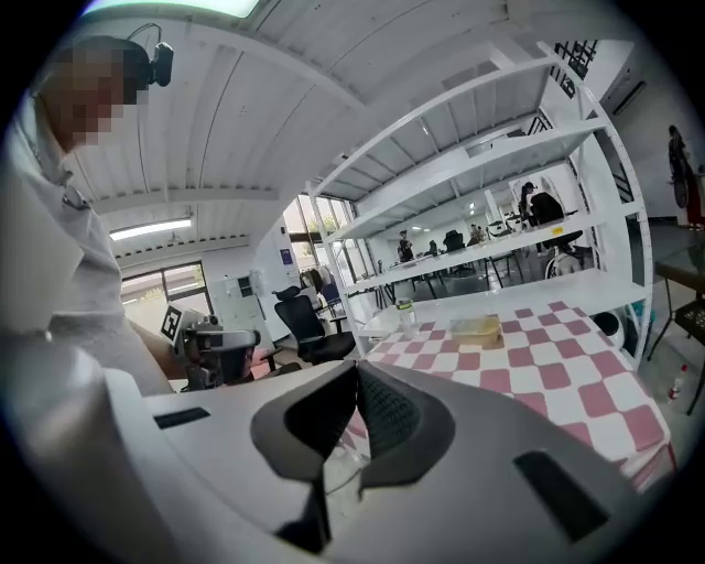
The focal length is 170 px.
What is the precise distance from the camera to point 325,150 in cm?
194.9

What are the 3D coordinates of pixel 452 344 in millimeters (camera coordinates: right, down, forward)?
(332, 219, 509)

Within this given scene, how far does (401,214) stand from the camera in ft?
4.17

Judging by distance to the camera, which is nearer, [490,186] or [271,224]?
[490,186]

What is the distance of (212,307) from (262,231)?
6.943 ft

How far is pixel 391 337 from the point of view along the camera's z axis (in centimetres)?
74.5

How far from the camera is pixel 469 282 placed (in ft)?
9.40

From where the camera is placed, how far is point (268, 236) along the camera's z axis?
4202 millimetres

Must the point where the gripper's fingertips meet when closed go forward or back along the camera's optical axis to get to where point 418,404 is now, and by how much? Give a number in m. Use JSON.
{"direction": "back", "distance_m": 0.053}

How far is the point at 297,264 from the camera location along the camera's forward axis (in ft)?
15.80

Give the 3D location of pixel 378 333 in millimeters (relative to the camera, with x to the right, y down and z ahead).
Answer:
(165, 385, 1189)

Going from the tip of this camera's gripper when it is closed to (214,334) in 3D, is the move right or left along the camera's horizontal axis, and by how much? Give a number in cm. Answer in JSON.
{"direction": "left", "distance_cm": 21.4}

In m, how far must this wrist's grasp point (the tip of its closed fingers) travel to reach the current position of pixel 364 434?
0.34

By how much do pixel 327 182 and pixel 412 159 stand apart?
726 mm

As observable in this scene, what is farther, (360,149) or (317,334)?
(317,334)

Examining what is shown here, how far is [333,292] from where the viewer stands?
4207 millimetres

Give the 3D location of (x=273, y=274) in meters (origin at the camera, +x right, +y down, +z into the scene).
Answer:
(-2.148, -0.158, 4.100)

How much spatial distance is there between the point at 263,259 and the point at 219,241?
3.821 feet

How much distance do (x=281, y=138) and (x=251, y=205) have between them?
150.4cm

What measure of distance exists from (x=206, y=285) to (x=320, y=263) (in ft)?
10.83

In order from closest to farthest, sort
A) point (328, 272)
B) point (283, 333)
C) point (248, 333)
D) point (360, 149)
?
point (248, 333), point (360, 149), point (283, 333), point (328, 272)

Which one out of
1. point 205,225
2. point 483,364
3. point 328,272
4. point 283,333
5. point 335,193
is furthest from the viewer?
point 328,272

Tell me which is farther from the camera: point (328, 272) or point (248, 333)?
point (328, 272)

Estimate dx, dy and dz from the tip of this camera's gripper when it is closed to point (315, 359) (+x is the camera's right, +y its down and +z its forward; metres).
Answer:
(-0.352, 0.650, 1.278)

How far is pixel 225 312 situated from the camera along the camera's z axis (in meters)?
2.80

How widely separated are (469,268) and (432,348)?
14.152ft

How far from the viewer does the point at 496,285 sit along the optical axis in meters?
2.10
